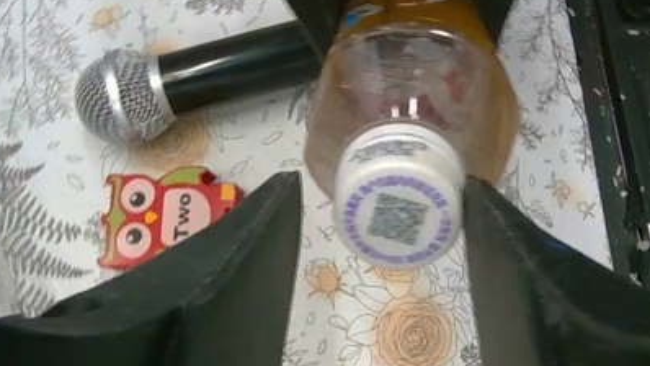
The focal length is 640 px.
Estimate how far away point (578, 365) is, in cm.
6.2
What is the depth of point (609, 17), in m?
0.384
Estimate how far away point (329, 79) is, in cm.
17.7
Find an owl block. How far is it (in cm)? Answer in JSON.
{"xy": [155, 214], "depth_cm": 32.8}
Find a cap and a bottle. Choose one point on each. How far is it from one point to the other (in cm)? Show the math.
Cap: at (397, 180), depth ~ 13.7 cm
Bottle: at (417, 111), depth ~ 16.2 cm
Gap across the image ~ 1.6 cm
Depth gap = 16.2 - 13.7 = 2.5 cm
Distance = sqrt(gap across the image**2 + depth gap**2) = sqrt(1.6**2 + 2.5**2) = 3.0 cm
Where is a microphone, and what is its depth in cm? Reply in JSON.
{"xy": [133, 92], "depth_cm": 31.9}
